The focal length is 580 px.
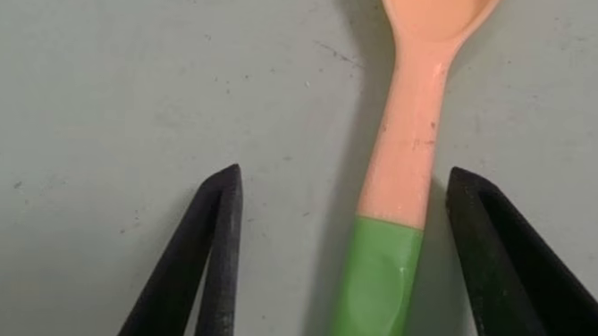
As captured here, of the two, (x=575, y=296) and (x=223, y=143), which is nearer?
(x=575, y=296)

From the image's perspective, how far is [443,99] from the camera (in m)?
0.130

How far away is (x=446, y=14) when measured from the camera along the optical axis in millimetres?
126

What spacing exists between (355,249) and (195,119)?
0.156ft

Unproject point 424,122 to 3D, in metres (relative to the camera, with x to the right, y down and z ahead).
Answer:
(0.025, -0.009, 0.117)

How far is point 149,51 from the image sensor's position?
13.6 cm

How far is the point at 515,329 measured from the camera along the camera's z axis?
9.3cm

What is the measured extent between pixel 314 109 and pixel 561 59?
0.057 m

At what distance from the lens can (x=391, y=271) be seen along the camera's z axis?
0.108 metres

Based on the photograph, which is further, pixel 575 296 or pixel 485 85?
pixel 485 85

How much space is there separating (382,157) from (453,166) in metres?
0.020

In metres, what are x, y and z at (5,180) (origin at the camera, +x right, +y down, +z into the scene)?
(-0.066, 0.003, 0.129)

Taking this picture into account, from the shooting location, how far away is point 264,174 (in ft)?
0.415

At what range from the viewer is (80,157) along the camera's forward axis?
0.424 ft

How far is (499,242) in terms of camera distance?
10.6cm

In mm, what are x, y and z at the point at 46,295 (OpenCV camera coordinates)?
(-54, 27, 121)

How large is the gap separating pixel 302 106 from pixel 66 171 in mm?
55

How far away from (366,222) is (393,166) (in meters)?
0.012

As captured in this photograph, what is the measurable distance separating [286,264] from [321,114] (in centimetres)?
3.4

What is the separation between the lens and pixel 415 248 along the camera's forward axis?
0.110 metres

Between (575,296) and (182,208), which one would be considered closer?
(575,296)
